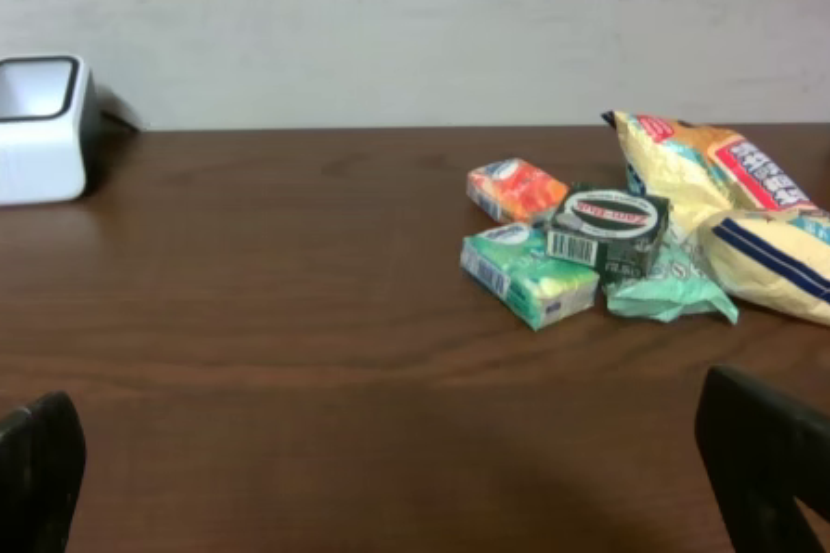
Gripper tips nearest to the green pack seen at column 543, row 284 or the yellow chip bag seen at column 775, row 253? green pack
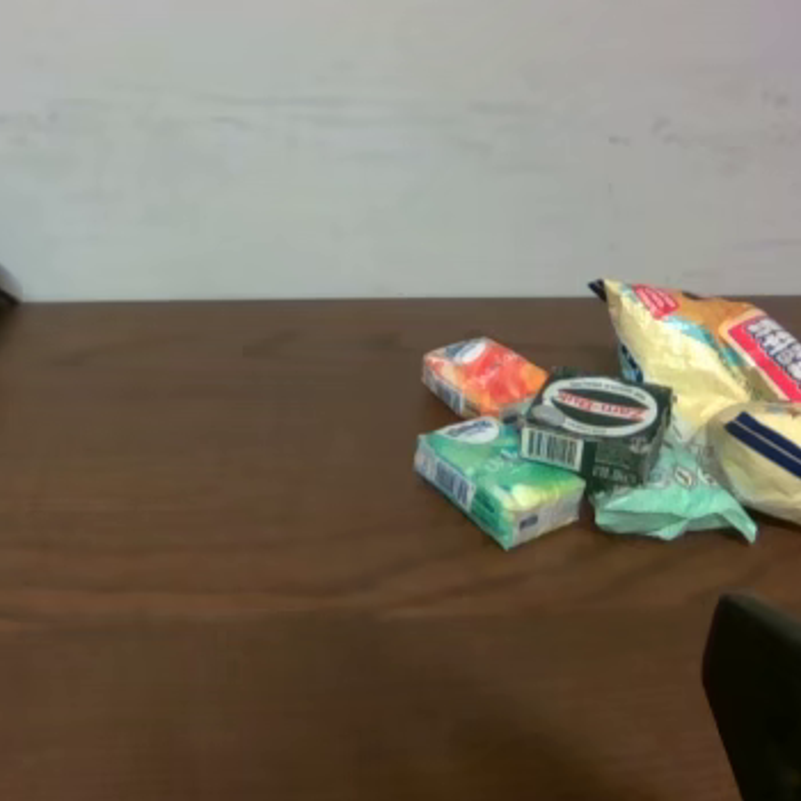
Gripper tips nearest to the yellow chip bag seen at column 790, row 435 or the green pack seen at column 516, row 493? green pack
